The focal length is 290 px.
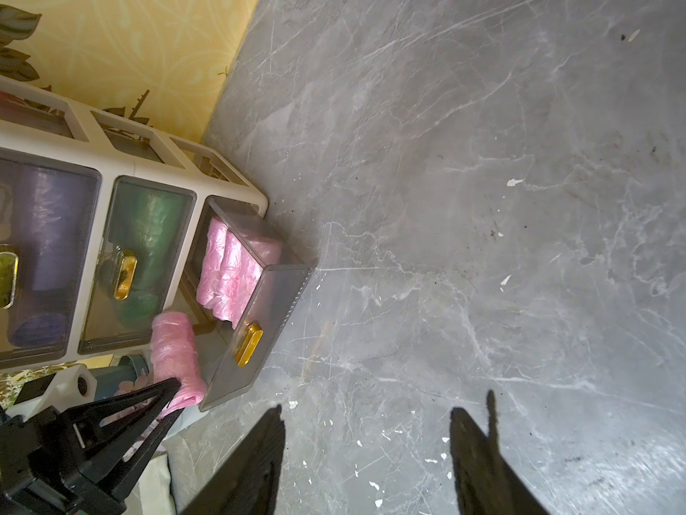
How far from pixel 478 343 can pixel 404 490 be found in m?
0.143

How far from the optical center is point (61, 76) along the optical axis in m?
0.396

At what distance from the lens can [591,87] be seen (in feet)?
0.593

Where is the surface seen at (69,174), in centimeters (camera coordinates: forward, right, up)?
(23.8, -21.2, 6.0)

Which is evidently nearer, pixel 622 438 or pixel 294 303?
pixel 622 438

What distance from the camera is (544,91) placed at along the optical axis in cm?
19.6

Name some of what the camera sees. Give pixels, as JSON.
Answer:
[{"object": "top drawer", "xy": [3, 277]}]

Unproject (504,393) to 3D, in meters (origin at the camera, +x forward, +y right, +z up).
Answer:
(0.205, 0.119, -0.093)

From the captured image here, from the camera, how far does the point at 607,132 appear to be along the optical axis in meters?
0.175

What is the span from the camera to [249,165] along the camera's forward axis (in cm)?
41.2

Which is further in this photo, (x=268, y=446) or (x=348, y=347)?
(x=348, y=347)

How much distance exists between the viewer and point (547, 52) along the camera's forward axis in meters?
0.196

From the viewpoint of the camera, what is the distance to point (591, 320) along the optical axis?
0.176 m

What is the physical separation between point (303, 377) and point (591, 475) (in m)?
0.256

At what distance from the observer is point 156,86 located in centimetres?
45.2

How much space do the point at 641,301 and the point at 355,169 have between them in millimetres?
239

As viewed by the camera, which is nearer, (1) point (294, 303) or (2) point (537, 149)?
(2) point (537, 149)

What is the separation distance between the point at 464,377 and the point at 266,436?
188mm
